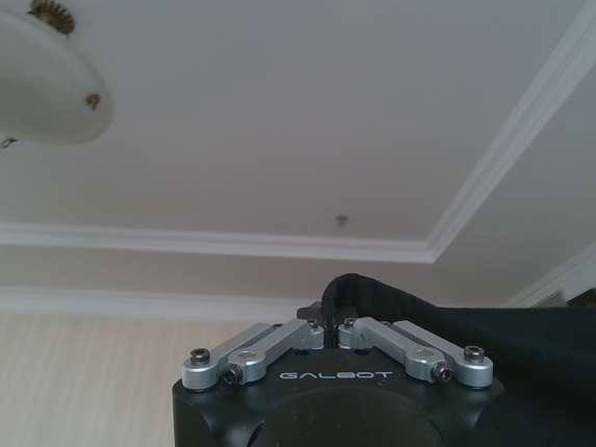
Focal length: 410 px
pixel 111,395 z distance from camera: 247.8 cm
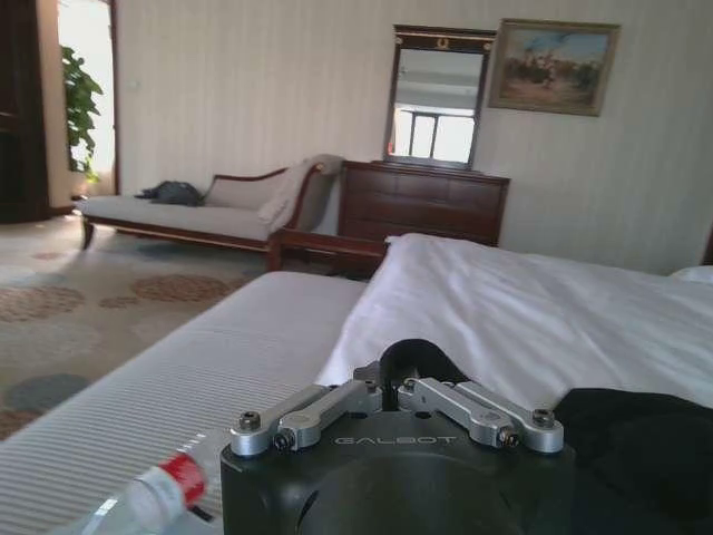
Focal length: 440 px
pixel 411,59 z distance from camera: 324.3 cm
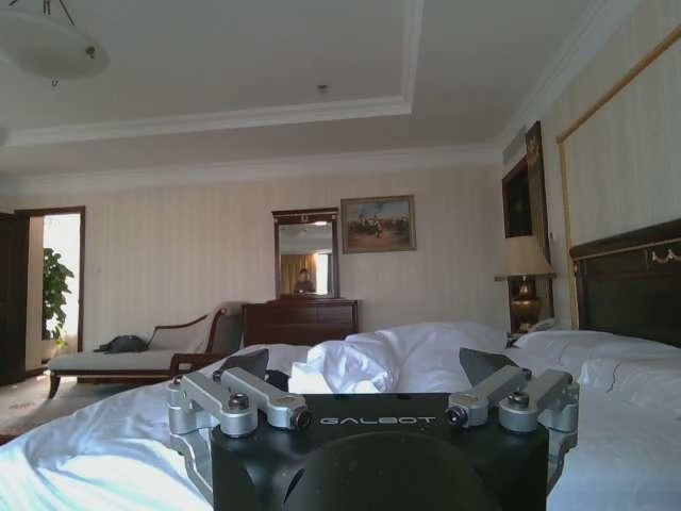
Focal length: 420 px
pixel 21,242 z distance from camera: 499.7 cm
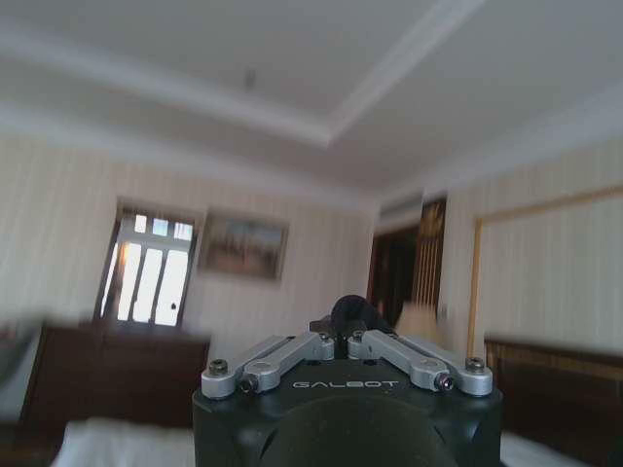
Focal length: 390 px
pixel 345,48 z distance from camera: 202.7 cm
